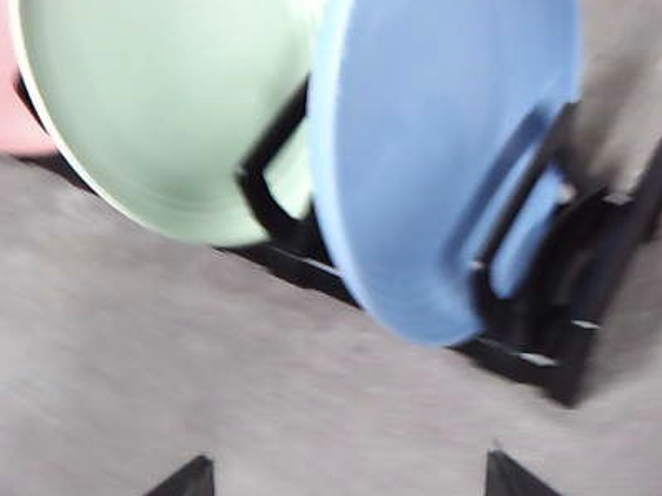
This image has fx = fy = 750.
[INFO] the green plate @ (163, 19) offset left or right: 90 millimetres to the left
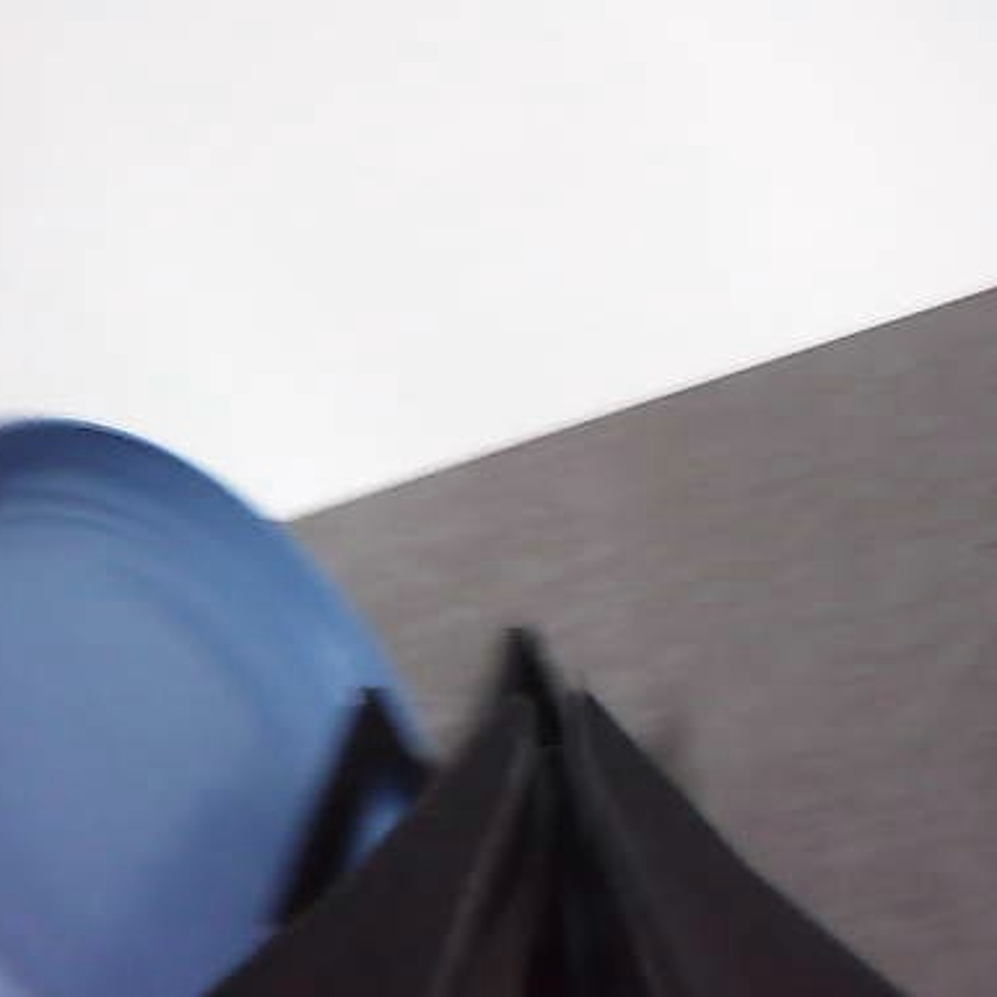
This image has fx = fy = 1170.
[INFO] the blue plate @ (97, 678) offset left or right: 128 millimetres to the left
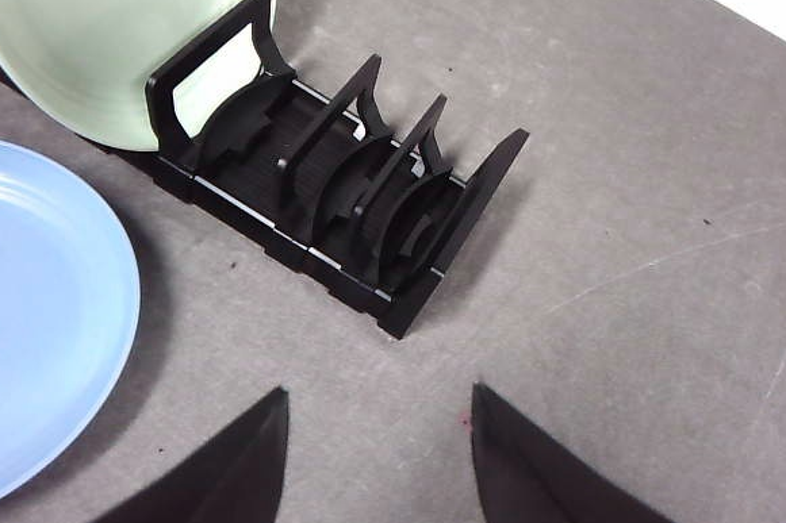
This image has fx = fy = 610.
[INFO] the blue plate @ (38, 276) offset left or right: 173 millimetres to the left
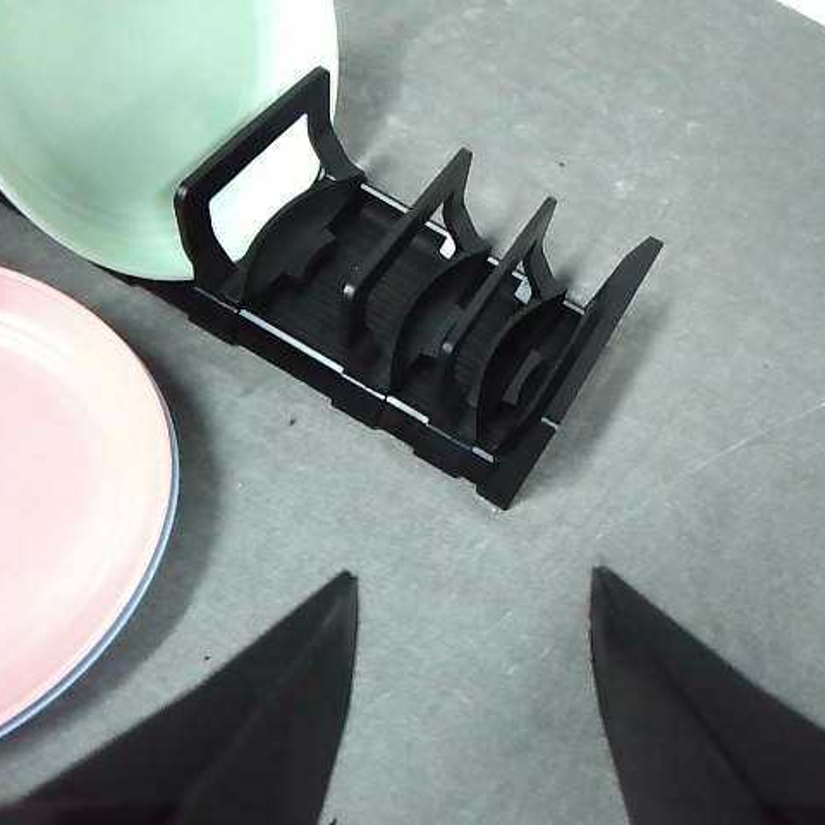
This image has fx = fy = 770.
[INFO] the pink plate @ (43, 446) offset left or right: 173 millimetres to the left
